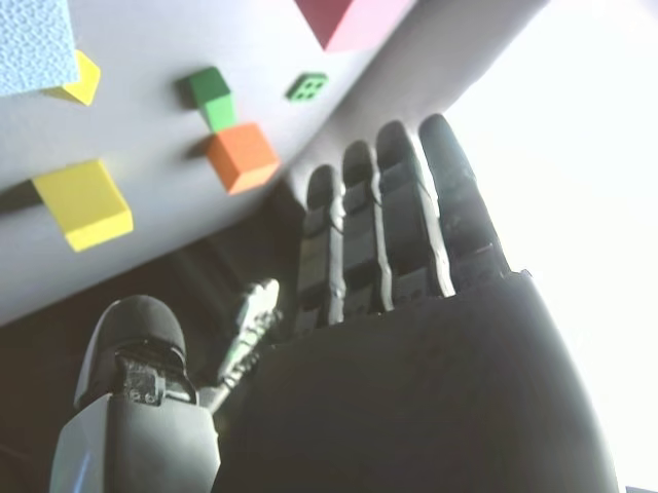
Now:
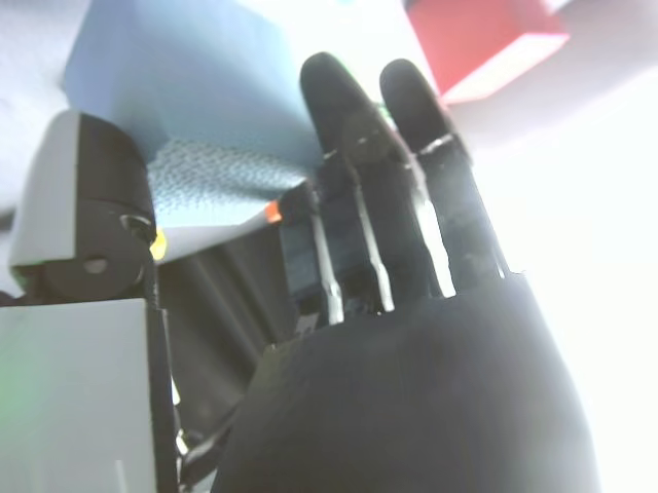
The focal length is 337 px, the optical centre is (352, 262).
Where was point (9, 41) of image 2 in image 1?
out of view
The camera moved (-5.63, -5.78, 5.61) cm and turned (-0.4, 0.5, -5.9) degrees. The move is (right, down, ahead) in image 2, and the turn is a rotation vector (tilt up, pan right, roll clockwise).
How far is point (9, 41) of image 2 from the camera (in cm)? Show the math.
Same point in image 1: out of view, so can't triangulate
Depth ≈ 12.7 cm
